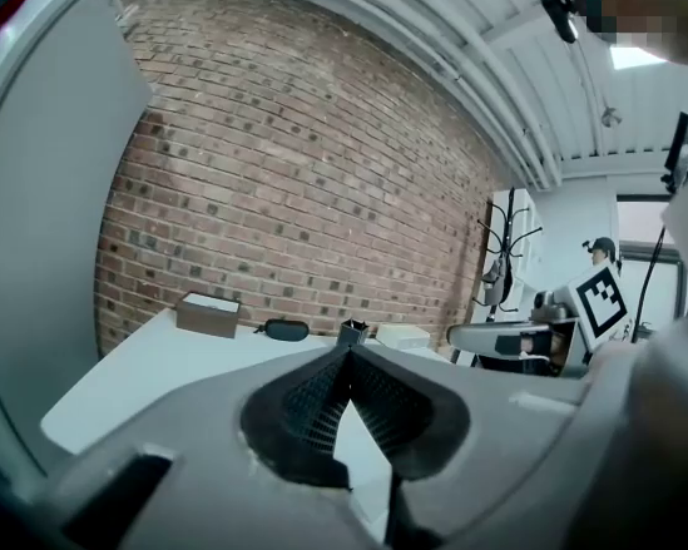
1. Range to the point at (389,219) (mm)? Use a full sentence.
In this image, the depth of the point at (389,219) is roughly 891 millimetres.
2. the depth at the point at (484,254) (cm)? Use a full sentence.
The point at (484,254) lies at roughly 135.2 centimetres from the camera.
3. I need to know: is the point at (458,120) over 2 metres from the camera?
no
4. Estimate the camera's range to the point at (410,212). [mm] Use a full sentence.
In this image, the depth of the point at (410,212) is roughly 939 millimetres.
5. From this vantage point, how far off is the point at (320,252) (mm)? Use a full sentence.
From the viewpoint of this photo, the point at (320,252) is 777 millimetres away.
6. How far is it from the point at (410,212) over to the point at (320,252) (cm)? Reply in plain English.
Straight-line distance, the point at (410,212) to the point at (320,252): 53.9 centimetres.
